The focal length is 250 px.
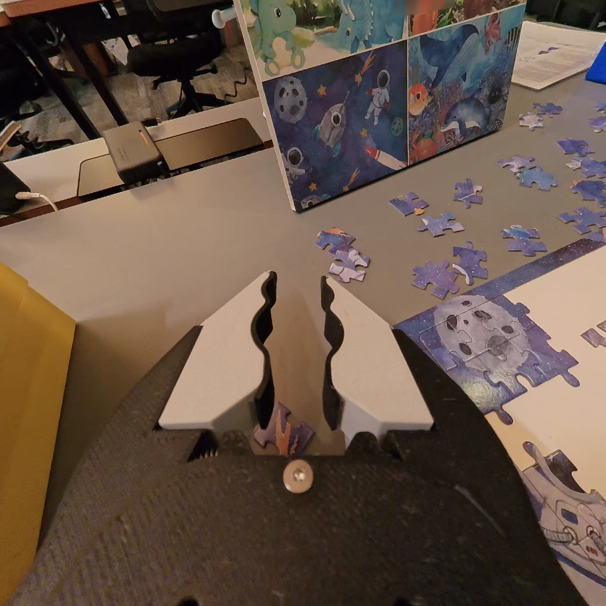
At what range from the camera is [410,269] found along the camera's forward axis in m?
0.226

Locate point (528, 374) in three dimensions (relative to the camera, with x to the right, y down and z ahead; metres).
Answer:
(0.151, 0.048, 0.170)

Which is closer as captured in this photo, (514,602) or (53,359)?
(514,602)

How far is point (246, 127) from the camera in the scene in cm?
39.8

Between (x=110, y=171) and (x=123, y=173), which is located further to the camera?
(x=110, y=171)

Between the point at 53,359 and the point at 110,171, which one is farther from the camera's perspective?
the point at 110,171

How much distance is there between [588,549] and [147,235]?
39.6cm

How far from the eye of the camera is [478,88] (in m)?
0.290

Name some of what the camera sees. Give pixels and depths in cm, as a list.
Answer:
- picture box (377, 98): 25.1 cm
- grey table (163, 249): 26.3 cm

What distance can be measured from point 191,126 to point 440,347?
1.586 ft

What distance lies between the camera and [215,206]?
29.6cm

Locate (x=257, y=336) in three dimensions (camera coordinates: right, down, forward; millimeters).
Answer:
(-17, 12, 92)

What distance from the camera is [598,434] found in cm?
14.9

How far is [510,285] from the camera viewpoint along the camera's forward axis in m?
0.207

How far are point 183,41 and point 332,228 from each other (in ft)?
6.587

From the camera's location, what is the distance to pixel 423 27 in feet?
0.779

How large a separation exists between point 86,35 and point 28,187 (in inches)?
53.28

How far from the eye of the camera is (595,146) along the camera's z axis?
29.7 cm
